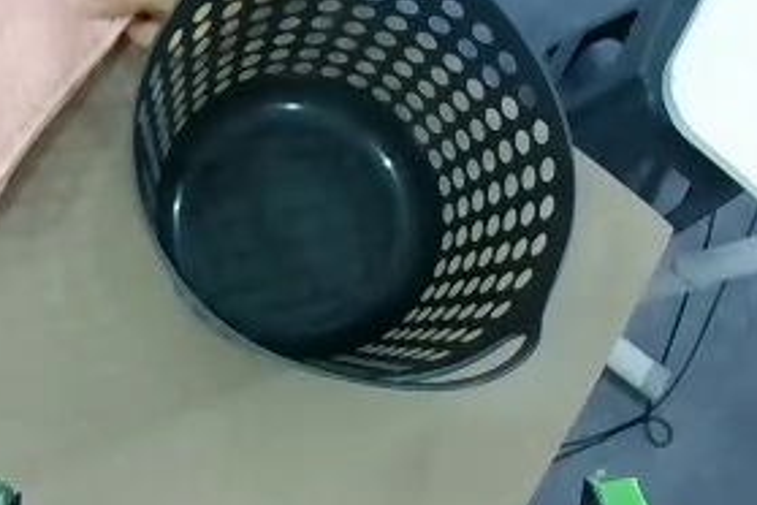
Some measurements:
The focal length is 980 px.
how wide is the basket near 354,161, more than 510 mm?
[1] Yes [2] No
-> 2
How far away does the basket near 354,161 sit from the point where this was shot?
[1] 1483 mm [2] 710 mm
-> 2
